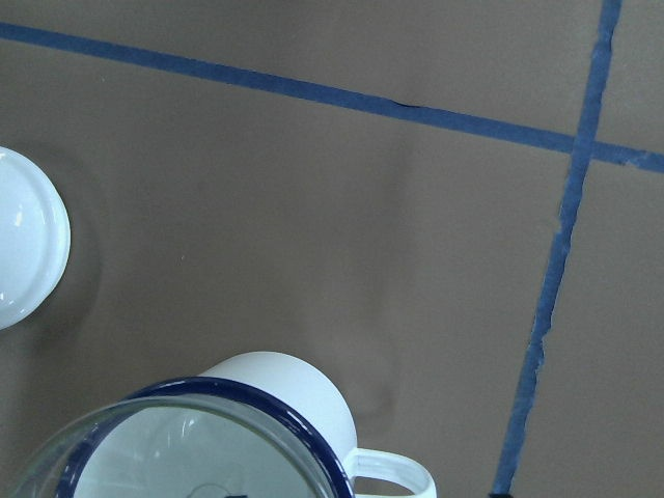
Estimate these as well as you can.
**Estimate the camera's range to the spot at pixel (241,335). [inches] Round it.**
Roughly 10 in

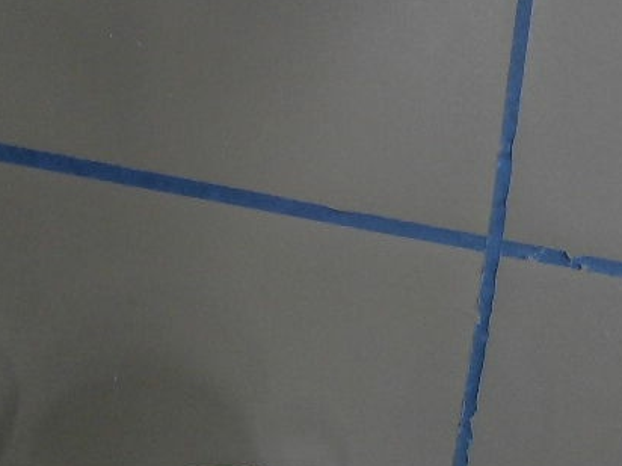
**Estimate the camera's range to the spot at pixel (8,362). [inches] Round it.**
Roughly 14 in

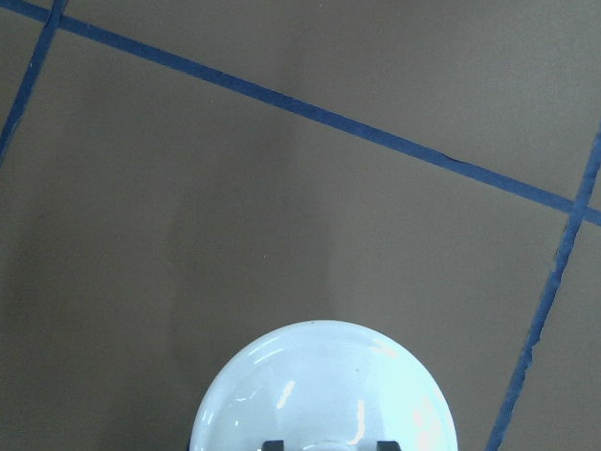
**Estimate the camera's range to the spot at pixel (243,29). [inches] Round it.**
Roughly 12 in

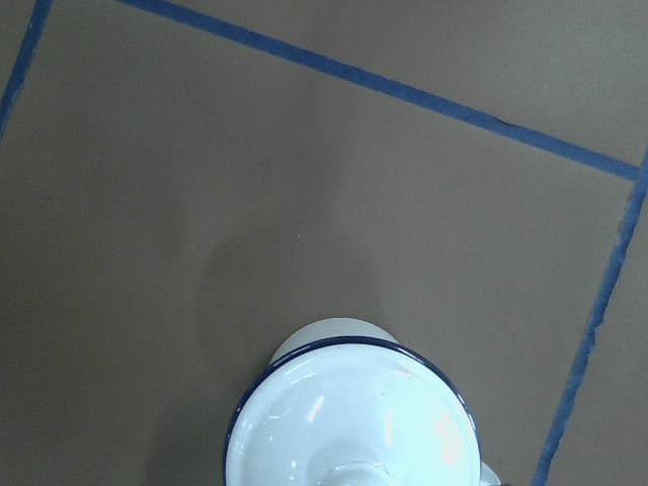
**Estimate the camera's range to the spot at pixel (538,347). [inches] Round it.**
Roughly 12 in

